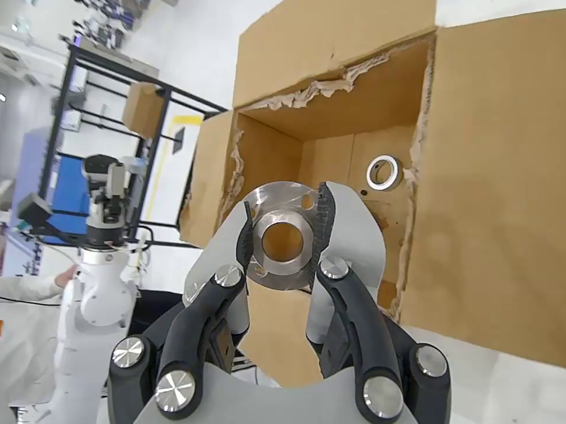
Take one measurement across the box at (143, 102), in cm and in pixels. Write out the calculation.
True span ≈ 22.6 cm
Edges: (138, 134), (147, 83)
Span in pixels = √((147 − 138)² + (134 − 83)²) = 52 px
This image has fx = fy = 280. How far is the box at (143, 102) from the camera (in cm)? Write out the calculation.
Distance = focal length × true span ÷ span in pixels = 280 × 22.6 ÷ 52 = 121.7 cm
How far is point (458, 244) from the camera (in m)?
0.186
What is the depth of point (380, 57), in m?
0.252
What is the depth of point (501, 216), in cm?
17.3
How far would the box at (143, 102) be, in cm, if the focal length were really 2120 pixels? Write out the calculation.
Distance = focal length × true span ÷ span in pixels = 2120 × 22.6 ÷ 52 = 921.4 cm
